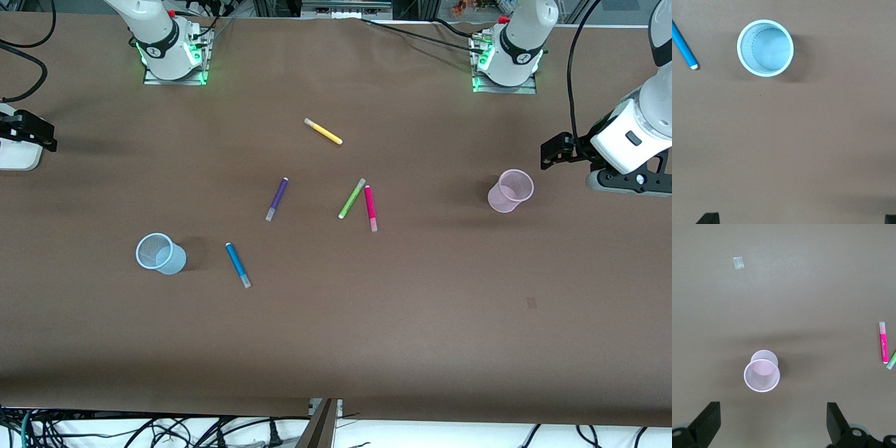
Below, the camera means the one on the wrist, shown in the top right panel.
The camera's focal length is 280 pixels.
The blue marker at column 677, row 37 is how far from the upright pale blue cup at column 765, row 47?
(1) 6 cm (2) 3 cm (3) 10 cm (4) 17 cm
4
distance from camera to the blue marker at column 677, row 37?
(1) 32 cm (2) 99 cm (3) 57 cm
3
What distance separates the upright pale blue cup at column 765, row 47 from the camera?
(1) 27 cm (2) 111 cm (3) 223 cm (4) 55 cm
4
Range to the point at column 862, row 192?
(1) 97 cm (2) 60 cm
2
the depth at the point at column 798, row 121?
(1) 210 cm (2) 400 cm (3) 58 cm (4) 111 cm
3
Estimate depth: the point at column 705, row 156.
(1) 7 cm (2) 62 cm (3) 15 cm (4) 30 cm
2
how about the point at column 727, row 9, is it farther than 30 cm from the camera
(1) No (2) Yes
2
